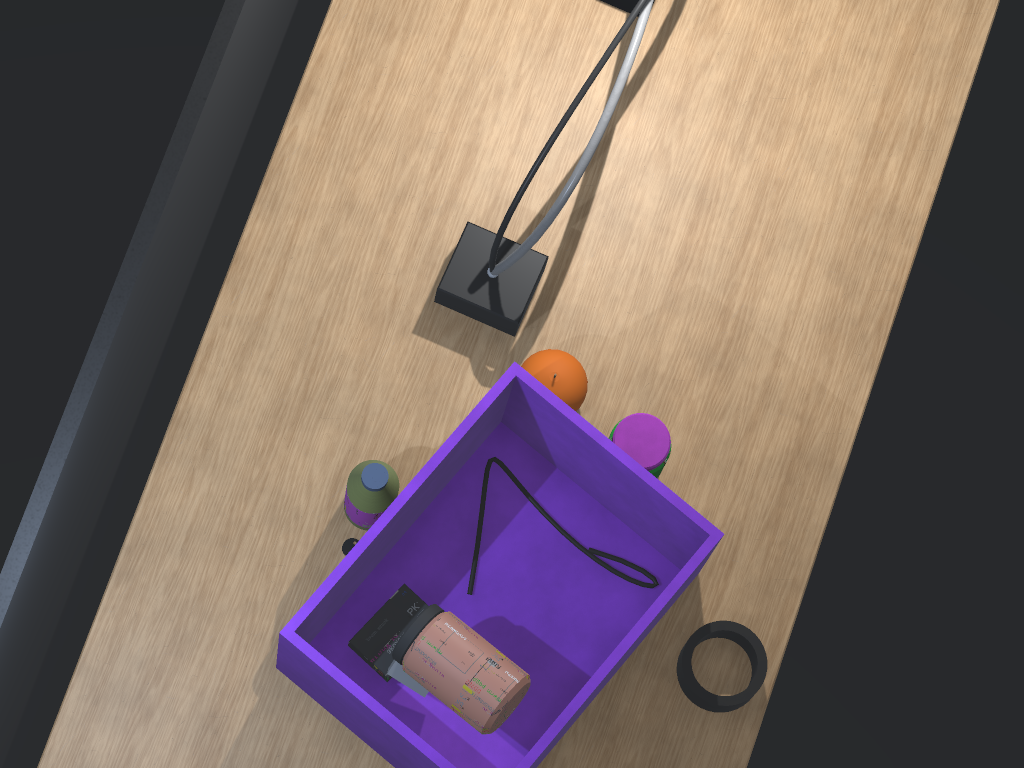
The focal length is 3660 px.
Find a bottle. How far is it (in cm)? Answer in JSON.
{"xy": [370, 492], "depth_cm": 408.7}
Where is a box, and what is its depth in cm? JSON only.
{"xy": [387, 630], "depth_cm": 415.4}
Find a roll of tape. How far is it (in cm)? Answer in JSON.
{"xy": [743, 641], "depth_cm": 418.6}
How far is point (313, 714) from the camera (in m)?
4.155
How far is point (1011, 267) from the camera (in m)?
5.203
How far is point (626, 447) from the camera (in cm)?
411.3
